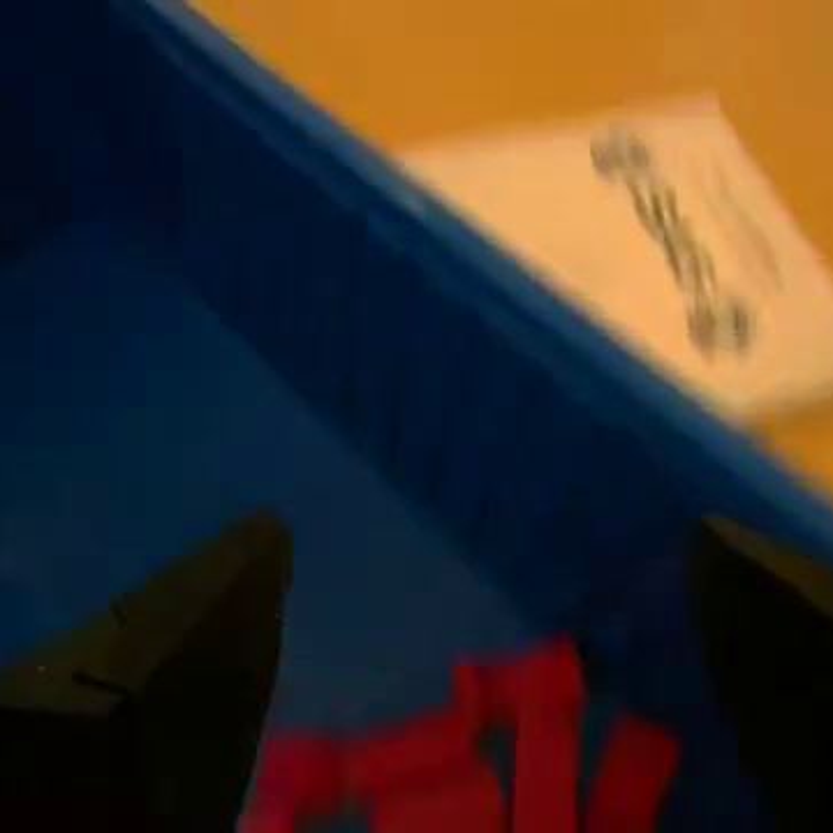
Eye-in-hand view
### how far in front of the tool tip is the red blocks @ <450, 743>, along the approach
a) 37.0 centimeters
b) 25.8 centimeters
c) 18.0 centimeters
c) 18.0 centimeters

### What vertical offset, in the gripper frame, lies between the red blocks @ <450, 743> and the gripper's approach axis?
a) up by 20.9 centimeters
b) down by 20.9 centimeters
b) down by 20.9 centimeters

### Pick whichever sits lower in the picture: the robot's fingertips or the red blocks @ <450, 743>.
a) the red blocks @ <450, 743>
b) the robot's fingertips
a) the red blocks @ <450, 743>

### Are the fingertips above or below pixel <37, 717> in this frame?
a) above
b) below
a) above

